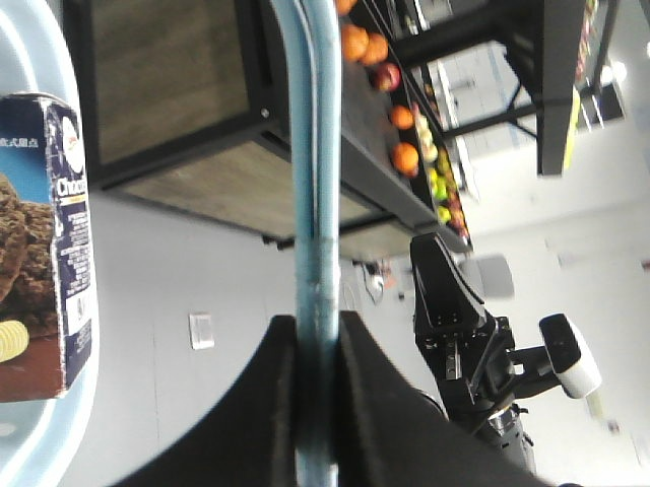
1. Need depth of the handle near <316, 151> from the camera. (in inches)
Estimated at 3.8 inches.
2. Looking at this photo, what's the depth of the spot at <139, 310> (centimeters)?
The spot at <139, 310> sits about 142.2 centimeters away.
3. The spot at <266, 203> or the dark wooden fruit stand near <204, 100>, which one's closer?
Closer: the dark wooden fruit stand near <204, 100>
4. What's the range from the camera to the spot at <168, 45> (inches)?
Estimated at 47.2 inches.
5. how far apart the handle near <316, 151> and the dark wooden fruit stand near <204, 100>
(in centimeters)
About 108.3 centimeters.
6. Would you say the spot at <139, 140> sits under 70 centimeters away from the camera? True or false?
False.
